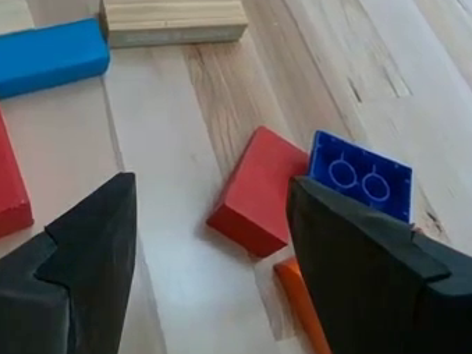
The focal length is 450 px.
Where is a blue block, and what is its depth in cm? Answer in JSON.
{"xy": [361, 181], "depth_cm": 20.0}
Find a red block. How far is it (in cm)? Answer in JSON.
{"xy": [256, 209], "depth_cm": 18.0}
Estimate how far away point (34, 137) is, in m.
0.199
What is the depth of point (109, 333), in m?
0.082
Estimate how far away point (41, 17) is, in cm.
23.1
